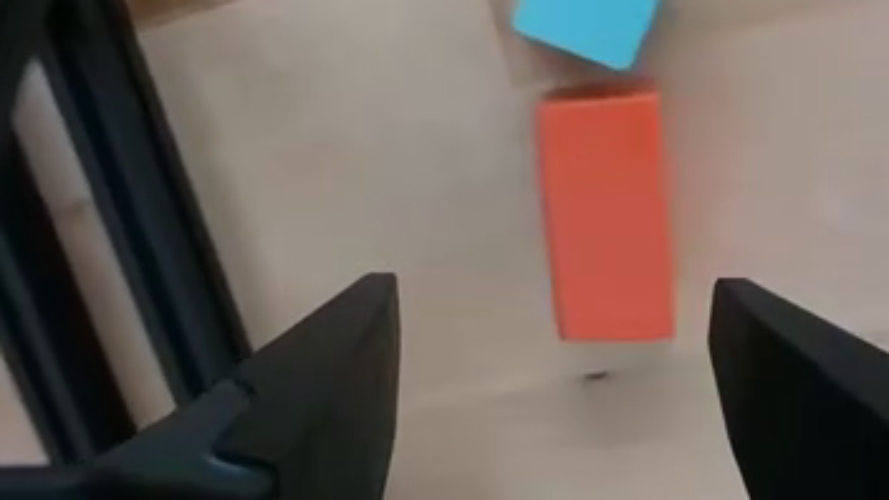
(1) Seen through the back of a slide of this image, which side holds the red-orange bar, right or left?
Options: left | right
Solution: left
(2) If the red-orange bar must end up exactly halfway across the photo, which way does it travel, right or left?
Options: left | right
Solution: left
